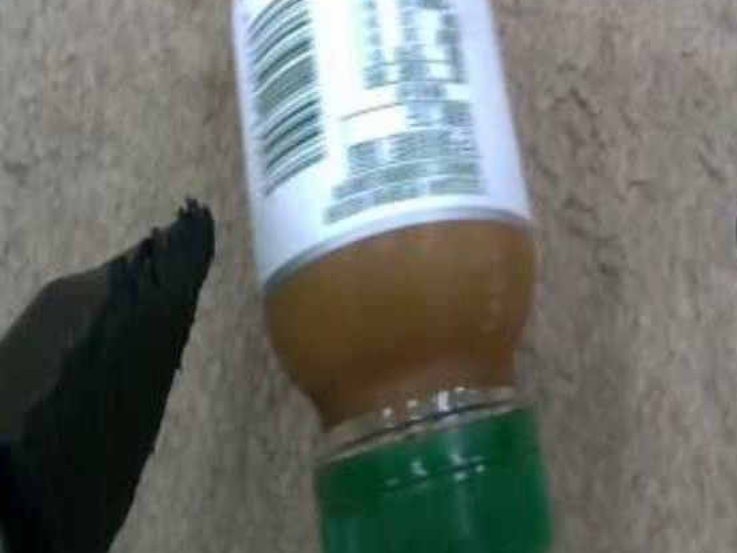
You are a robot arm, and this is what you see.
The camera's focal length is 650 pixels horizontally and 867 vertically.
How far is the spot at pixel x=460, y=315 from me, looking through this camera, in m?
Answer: 0.108 m
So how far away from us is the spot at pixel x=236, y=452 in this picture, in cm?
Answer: 14.2 cm
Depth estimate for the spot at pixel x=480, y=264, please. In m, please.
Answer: 0.108 m
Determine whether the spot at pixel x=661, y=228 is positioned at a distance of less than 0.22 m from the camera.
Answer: yes
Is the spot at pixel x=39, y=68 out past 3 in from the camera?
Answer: yes
